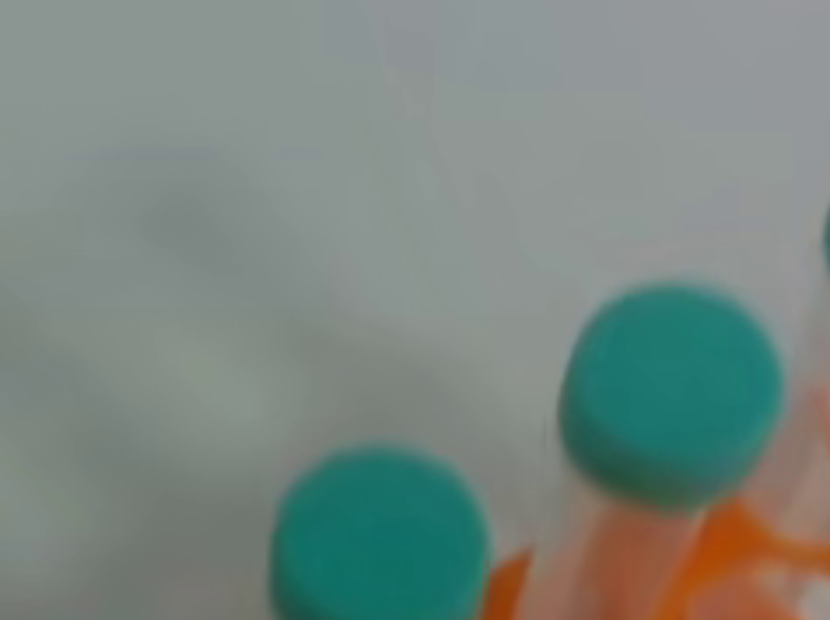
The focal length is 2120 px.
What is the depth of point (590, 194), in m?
0.35
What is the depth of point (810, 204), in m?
0.35
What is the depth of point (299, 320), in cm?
33.6
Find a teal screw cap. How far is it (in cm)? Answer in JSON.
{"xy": [383, 530], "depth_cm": 19.4}
